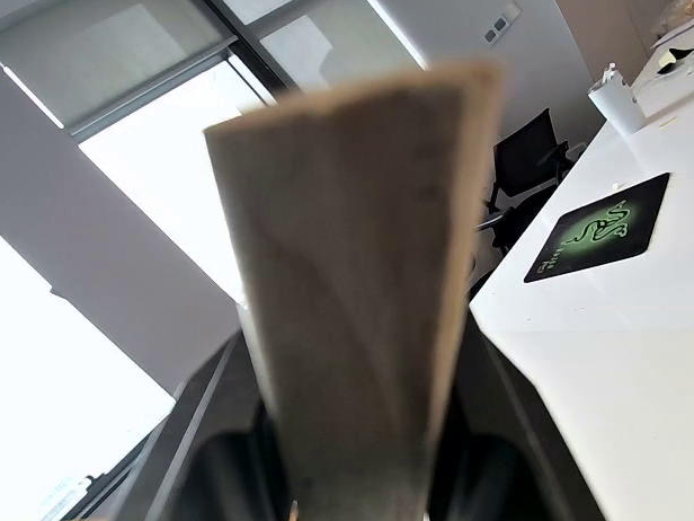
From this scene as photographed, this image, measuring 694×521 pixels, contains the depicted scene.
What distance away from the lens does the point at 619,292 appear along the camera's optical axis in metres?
0.521

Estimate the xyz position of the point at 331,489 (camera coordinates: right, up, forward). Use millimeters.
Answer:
(-3, -43, 62)

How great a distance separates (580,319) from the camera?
0.536 meters

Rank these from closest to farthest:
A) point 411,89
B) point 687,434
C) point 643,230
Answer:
point 411,89 < point 687,434 < point 643,230

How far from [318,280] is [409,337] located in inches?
0.70

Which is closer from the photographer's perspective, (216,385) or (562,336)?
(216,385)

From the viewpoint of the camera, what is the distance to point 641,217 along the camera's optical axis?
62.8 centimetres

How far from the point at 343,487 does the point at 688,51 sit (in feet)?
5.457

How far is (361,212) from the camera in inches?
1.98

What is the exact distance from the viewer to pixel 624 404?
0.379 m

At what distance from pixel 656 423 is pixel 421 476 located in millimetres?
431

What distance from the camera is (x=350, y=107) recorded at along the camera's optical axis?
47 millimetres

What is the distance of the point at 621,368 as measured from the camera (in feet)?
1.373

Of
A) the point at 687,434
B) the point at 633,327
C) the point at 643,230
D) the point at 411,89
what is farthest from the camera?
the point at 643,230

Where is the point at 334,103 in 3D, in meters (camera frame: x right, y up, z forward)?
(-0.002, 0.021, 0.047)

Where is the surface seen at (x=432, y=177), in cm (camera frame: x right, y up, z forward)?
(1.2, 1.2, 4.9)

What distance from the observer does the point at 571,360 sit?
19.00 inches

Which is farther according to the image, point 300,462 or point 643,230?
point 643,230

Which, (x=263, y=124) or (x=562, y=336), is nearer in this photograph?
(x=263, y=124)

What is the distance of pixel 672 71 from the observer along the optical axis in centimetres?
107.0

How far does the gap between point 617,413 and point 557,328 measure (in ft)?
0.639

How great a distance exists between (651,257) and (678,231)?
6.1 centimetres
